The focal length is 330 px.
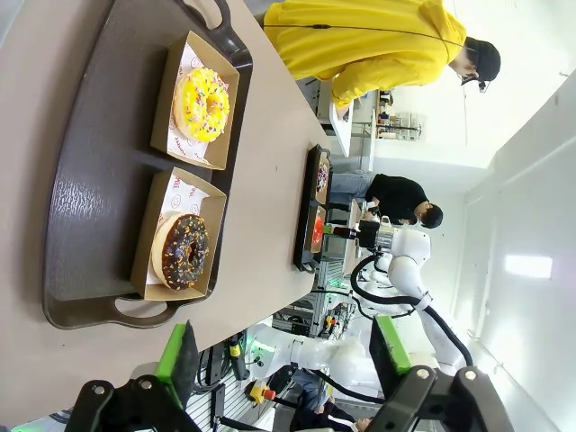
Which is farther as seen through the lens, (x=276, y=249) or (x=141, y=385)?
(x=276, y=249)

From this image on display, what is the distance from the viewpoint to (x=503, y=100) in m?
3.19

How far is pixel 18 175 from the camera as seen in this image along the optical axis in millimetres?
190

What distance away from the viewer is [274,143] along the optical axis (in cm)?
68.6

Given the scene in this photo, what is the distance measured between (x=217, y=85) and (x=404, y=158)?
4.30m

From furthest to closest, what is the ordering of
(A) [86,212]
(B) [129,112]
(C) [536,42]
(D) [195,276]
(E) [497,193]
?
(E) [497,193]
(C) [536,42]
(D) [195,276]
(B) [129,112]
(A) [86,212]

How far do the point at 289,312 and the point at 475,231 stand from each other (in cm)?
302.6

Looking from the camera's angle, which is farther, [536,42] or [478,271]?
[478,271]

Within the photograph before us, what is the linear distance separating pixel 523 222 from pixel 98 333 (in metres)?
3.66

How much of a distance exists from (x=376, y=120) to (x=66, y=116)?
14.685 ft

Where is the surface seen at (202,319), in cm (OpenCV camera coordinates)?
(-13.3, 15.5, 48.7)

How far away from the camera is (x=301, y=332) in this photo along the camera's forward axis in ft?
8.93

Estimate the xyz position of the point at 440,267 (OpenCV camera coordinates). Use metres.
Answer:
(2.274, 0.699, 4.446)

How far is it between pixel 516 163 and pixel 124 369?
4.04 meters

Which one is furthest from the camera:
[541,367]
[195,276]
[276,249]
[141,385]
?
[541,367]

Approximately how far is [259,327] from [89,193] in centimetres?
97.7

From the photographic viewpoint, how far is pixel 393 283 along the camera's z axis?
0.97 meters

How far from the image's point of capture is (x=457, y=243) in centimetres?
439.7

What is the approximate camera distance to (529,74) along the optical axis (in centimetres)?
257.7

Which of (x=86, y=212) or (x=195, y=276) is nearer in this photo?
(x=86, y=212)

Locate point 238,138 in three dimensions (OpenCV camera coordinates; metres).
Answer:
(-0.074, -0.123, 0.474)

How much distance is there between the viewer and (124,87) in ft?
0.93

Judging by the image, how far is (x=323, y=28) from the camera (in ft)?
2.90
